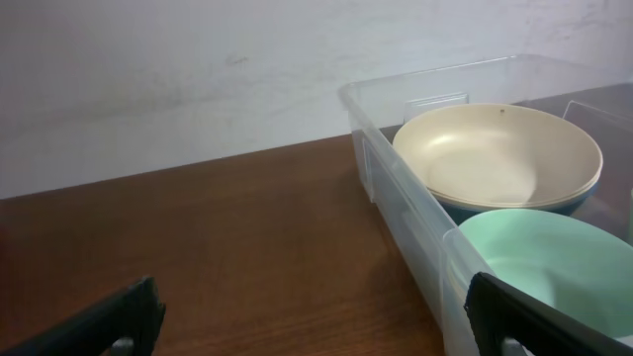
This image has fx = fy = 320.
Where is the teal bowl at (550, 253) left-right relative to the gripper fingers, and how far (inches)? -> Something like 7.7 inches to the right.
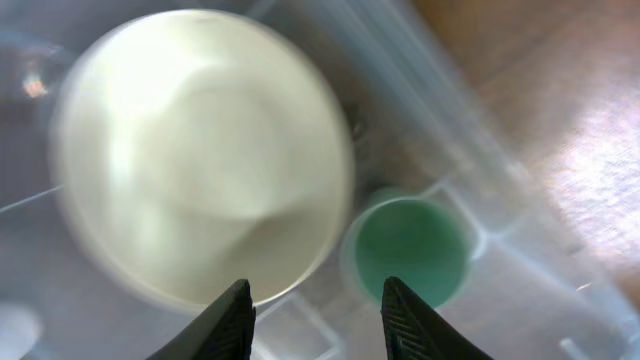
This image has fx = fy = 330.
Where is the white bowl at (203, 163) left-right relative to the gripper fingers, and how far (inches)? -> Something like 3.9 inches to the left.
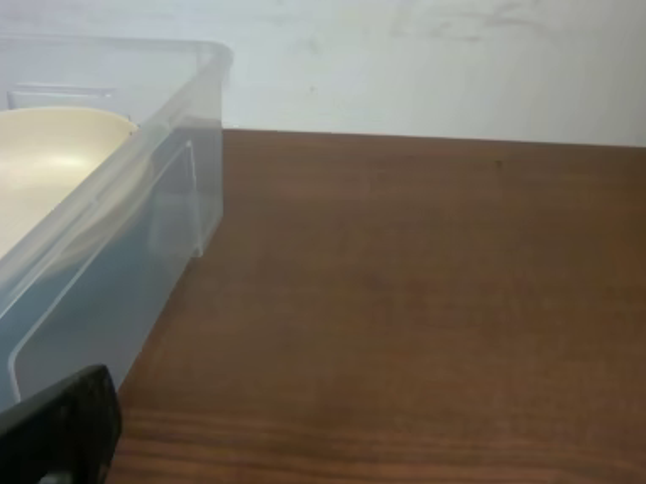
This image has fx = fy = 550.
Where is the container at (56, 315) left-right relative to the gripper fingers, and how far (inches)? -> Something like 5.2 inches to the left.
